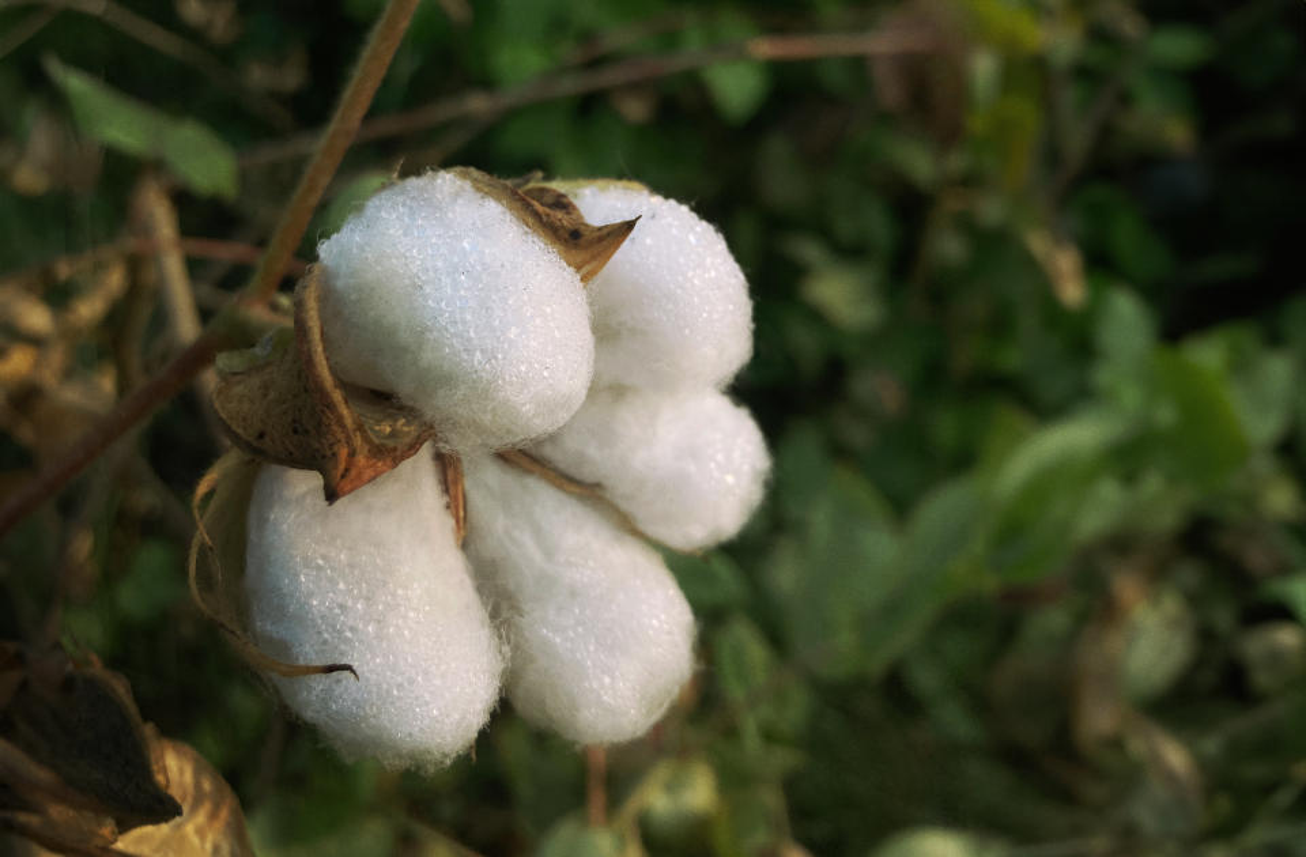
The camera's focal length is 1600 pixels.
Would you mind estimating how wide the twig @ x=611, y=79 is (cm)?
About 0.4 centimeters across.
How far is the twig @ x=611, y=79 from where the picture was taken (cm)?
Maybe 26.9 centimeters.
